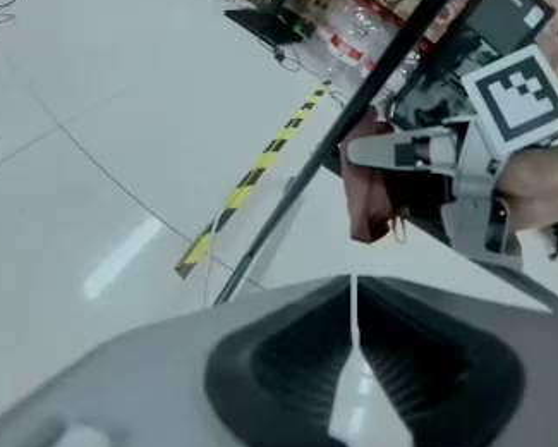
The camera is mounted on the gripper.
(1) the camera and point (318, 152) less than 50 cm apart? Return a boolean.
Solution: true
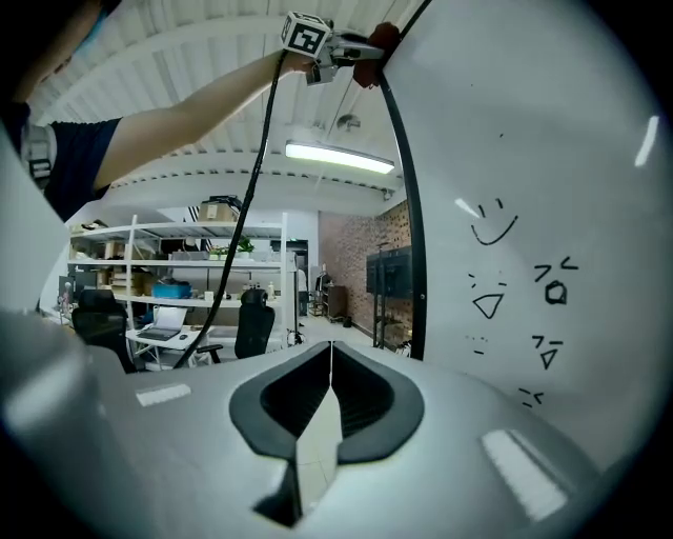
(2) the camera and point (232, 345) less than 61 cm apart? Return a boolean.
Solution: false
